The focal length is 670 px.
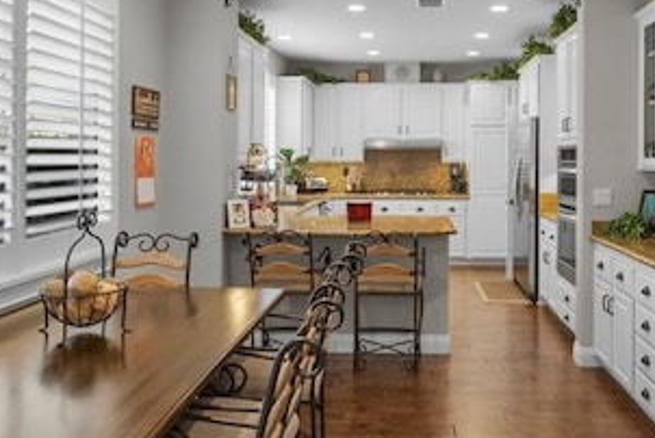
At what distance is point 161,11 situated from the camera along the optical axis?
179 inches

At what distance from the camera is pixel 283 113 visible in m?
8.10

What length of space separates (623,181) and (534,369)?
1.41 m

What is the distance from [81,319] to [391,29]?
16.1 feet

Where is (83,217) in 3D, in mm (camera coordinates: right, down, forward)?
(-1132, -19, 3325)

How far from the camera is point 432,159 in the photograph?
9.15 m

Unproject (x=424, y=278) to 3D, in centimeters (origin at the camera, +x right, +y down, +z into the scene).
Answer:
(70, 41, 478)

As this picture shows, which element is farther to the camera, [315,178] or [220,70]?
[315,178]

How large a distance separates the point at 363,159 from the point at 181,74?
4.63 metres

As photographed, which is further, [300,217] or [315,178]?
[315,178]

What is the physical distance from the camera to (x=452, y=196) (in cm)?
836

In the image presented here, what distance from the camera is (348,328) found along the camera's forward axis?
5022 mm

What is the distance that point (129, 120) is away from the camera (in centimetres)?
407

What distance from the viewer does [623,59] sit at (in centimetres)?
426

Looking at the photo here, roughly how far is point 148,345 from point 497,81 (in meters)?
6.55

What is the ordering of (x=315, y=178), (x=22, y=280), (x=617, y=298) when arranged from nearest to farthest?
(x=22, y=280)
(x=617, y=298)
(x=315, y=178)

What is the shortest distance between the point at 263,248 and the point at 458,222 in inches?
175

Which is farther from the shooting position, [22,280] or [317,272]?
[317,272]

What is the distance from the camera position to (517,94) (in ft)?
25.2

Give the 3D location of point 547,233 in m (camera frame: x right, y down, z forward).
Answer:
(2.02, 0.13, 5.98)

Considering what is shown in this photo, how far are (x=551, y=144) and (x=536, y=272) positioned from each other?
51.1 inches

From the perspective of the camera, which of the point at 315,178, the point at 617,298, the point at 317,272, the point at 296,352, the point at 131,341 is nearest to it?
the point at 296,352

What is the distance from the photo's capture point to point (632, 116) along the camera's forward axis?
4.28 metres
